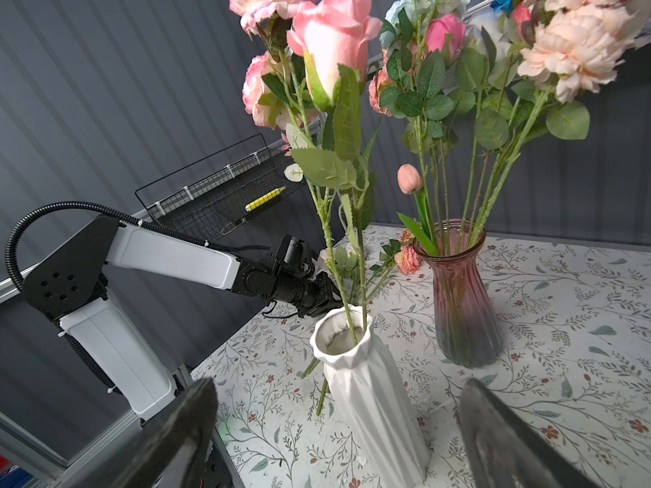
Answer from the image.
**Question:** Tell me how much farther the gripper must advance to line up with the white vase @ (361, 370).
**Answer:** Around 12.6 cm

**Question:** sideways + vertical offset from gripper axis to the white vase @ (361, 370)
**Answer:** 2.6 cm right; 14.5 cm down

